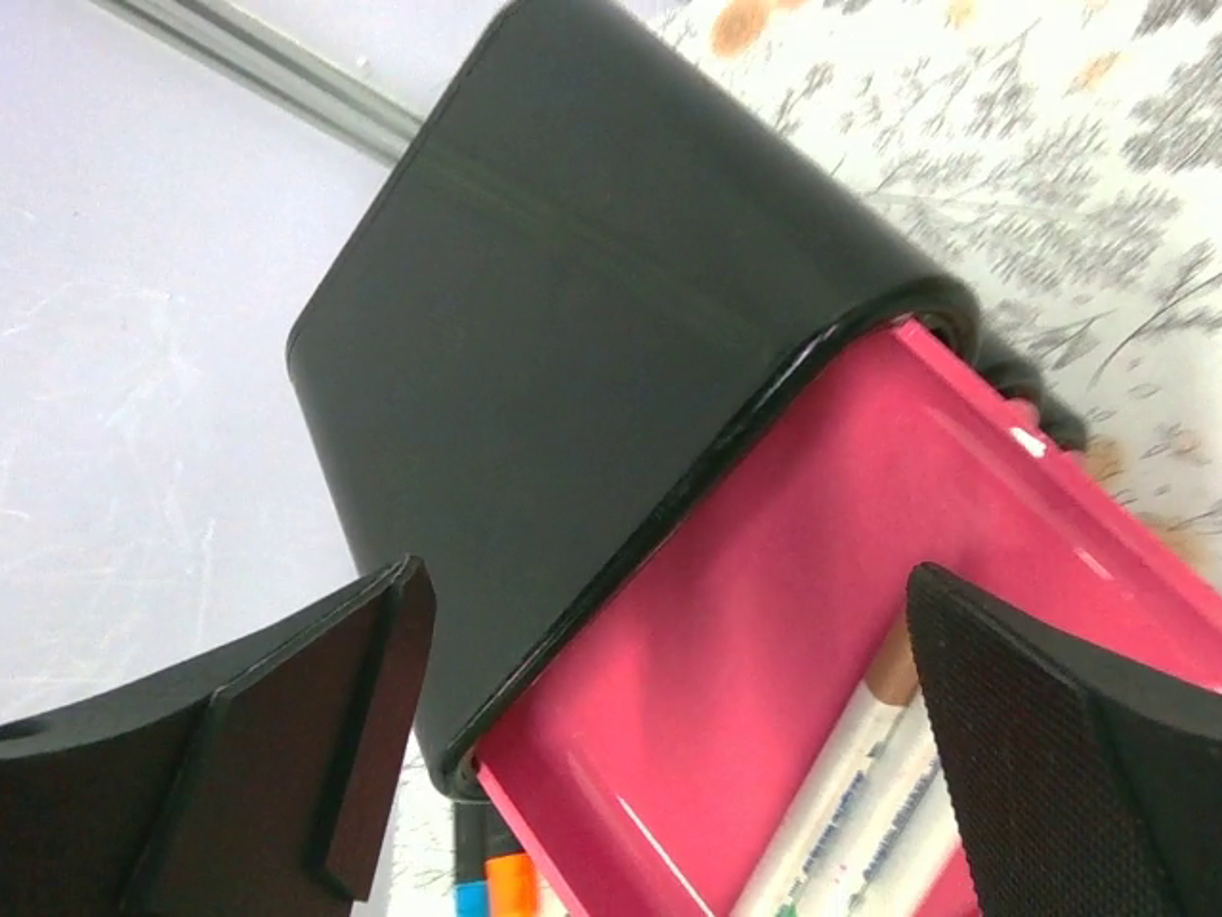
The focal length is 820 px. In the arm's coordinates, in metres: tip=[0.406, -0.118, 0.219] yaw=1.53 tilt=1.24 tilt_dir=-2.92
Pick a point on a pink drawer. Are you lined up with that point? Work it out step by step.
Pink drawer: pixel (820, 574)
Where the gripper would land if it went straight down: (861, 612)
Error right in the image ≈ -0.010 m
Error up in the image ≈ 0.011 m
Image right, in the arm's axes = (cos(yaw), sin(yaw)) = (cos(1.53), sin(1.53)) = (0.041, 0.999)
Image up, in the arm's axes = (-sin(yaw), cos(yaw)) = (-0.999, 0.041)
Move = error right × image right + error up × image up = -0.010 × (0.041, 0.999) + 0.011 × (-0.999, 0.041) = (-0.011, -0.010) m
Target = tip + move = (0.406, -0.118) + (-0.011, -0.010) = (0.395, -0.128) m
Distance to move = √((-0.011)² + (-0.010)²) = 0.015 m
Lined up (within 0.02 m)? 0.015 < 0.02, so yes
